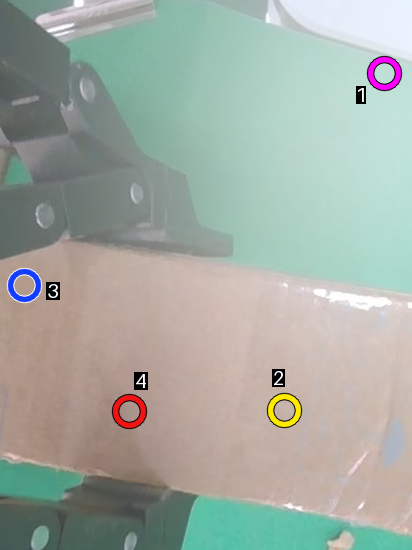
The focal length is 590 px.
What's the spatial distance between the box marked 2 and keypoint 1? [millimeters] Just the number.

307

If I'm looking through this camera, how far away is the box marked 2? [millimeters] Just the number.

127

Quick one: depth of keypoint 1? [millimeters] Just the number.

375

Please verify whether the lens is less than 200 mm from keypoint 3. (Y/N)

Y

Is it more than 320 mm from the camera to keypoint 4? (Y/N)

N

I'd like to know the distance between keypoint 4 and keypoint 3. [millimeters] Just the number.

37

